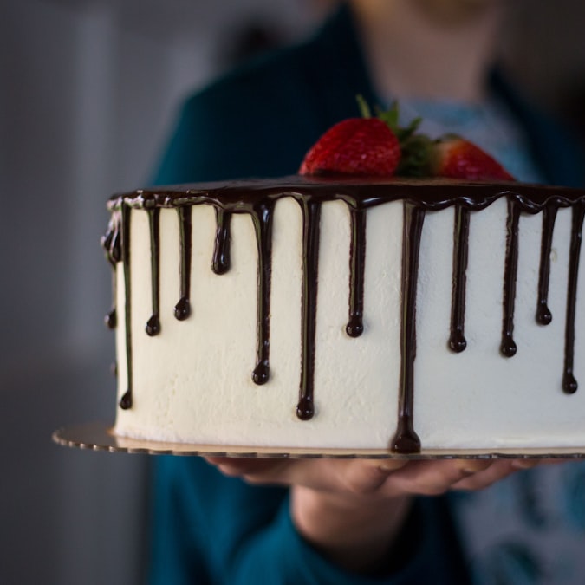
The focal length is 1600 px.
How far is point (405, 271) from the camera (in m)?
0.598
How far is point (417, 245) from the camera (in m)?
0.597
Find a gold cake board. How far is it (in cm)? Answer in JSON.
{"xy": [192, 449], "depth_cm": 59.4}
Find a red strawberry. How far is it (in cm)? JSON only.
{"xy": [354, 150], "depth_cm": 62.2}
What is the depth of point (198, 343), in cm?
61.9
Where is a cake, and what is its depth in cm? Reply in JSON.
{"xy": [385, 315], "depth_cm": 60.1}
